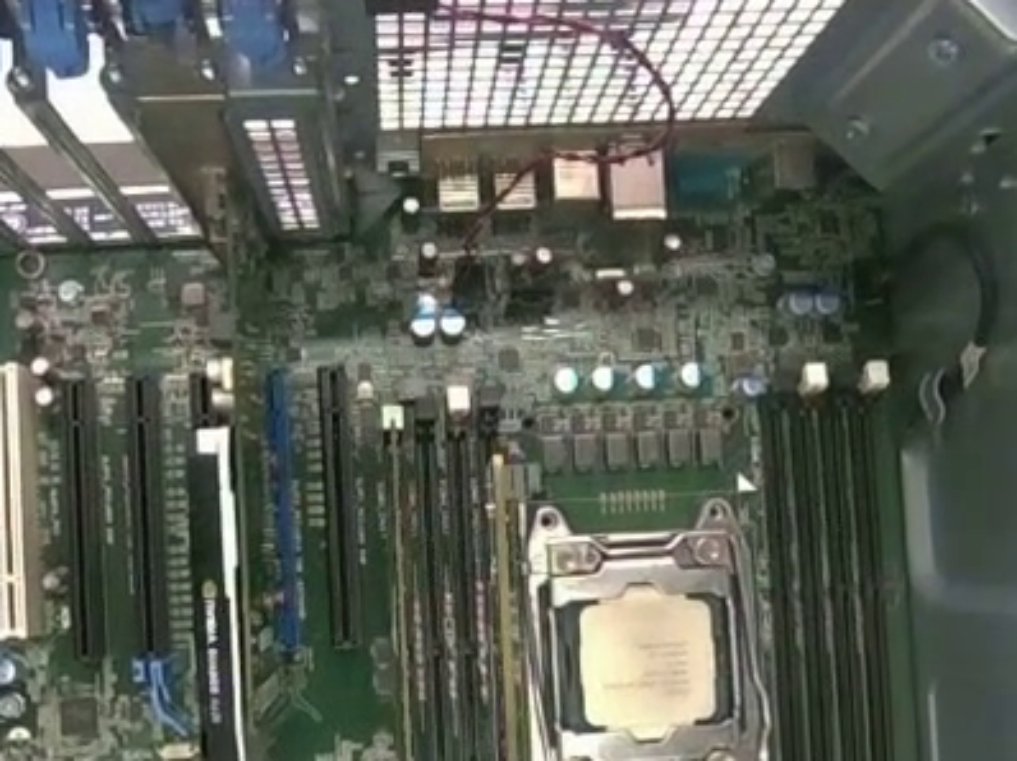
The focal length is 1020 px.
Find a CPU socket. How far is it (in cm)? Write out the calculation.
Location: (645, 683)
Edges: (529, 666), (754, 658)
Apparent size = sqrt((754 - 529)^2 + (666 - 658)^2) = 225 px
Physical size ≈ 7.4 cm
Distance = focal length * physical size / apparent size = 1020 * 7.4 / 225 = 33.5 cm
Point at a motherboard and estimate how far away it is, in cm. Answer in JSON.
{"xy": [394, 552], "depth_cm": 32.9}
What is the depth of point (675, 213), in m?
0.34
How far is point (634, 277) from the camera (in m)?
0.34
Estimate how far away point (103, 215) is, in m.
0.30
